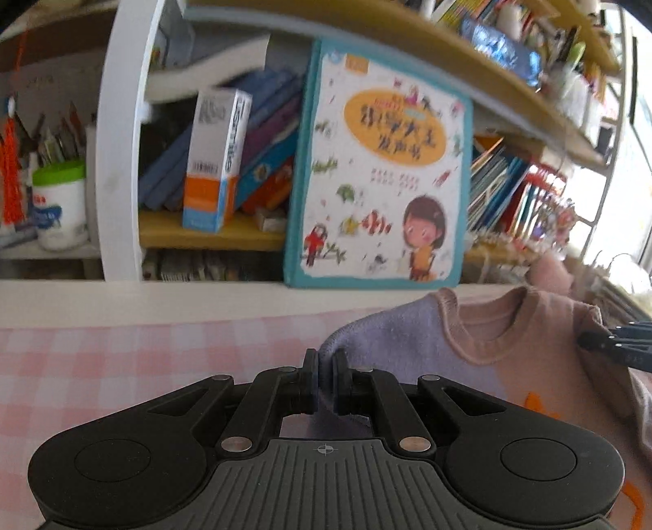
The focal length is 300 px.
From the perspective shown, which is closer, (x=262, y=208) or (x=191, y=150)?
(x=191, y=150)

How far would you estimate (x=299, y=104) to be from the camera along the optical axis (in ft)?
1.028

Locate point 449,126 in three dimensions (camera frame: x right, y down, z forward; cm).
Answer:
(16.1, -20.4, 34.1)

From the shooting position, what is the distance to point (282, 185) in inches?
13.74

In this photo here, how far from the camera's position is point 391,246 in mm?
341

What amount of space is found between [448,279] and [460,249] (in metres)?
0.045

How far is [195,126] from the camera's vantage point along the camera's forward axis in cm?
24.2

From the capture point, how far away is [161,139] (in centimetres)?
28.0

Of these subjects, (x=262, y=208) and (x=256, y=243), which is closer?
(x=256, y=243)

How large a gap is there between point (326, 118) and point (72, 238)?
0.322m

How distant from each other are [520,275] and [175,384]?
569mm

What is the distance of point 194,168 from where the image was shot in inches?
10.21

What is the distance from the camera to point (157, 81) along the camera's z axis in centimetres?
20.6

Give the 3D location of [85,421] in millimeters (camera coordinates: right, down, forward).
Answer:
(-142, 82, 123)

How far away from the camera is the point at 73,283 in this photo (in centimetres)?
22.7

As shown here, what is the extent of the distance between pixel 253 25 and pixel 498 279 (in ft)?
1.783

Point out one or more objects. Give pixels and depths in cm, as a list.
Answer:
- checked tablecloth [122,359]: 17.5 cm

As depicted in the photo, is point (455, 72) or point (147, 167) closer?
point (147, 167)
